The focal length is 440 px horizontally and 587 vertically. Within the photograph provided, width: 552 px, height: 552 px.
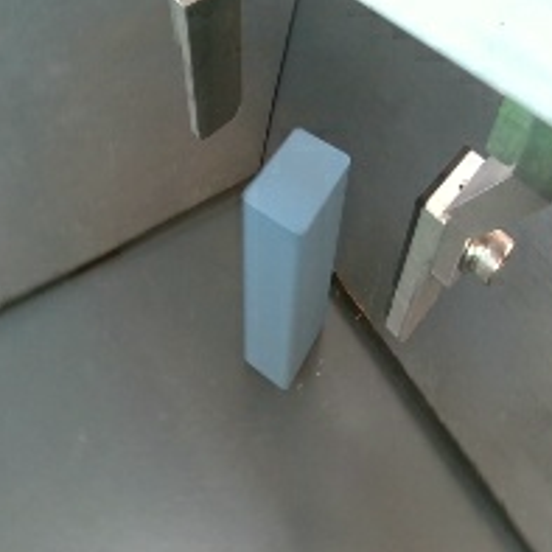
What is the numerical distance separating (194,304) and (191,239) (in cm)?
4.5

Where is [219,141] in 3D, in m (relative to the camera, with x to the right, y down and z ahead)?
(-0.042, -0.075, 0.330)

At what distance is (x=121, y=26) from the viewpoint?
0.966 ft

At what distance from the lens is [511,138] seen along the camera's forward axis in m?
0.096

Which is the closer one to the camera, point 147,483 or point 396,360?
point 147,483

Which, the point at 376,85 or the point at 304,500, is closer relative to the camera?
the point at 304,500

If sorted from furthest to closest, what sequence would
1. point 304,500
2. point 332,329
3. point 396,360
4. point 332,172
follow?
point 332,329, point 396,360, point 304,500, point 332,172

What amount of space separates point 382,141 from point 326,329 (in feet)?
0.326

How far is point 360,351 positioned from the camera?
0.280 metres

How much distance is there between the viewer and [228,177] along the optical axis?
336 mm

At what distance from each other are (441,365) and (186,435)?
148 millimetres

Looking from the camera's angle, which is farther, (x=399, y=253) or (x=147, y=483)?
(x=399, y=253)

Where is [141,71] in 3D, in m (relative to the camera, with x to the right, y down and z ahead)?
(-0.092, -0.105, 0.301)

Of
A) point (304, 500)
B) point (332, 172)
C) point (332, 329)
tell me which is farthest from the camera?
point (332, 329)

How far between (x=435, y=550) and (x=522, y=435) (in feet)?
0.205

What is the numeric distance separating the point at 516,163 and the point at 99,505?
22.2 cm

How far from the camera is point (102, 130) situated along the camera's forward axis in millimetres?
293

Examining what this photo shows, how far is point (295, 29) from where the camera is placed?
34.6 cm

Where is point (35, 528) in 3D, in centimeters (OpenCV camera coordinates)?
(-12.2, 9.6, 21.8)

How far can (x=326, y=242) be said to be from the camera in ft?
0.736

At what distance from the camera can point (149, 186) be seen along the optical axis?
1.015 feet

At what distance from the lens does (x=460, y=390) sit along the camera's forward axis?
24.1 centimetres

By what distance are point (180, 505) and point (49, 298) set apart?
142mm
